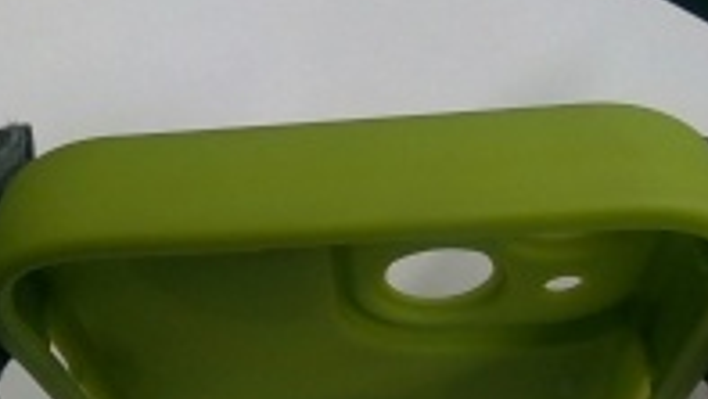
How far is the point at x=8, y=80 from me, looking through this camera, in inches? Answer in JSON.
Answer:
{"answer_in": 11.3}
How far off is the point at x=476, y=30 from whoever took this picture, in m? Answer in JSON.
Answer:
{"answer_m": 0.384}
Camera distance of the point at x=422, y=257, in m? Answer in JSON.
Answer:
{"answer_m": 0.298}
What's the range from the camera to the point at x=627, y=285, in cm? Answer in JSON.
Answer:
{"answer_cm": 8.9}
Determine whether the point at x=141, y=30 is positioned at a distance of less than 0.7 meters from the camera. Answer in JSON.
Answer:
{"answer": true}
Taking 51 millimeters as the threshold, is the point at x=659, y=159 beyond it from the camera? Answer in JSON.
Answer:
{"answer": true}
